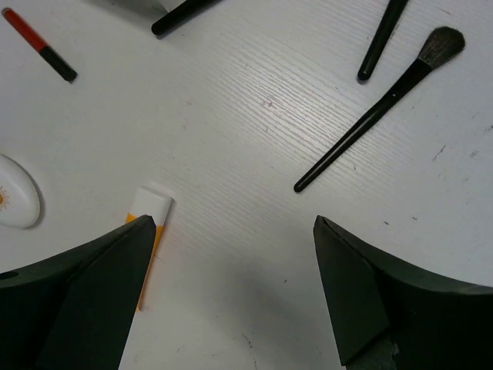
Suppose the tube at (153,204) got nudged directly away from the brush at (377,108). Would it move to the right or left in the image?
left
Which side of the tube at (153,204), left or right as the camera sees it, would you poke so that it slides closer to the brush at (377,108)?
left
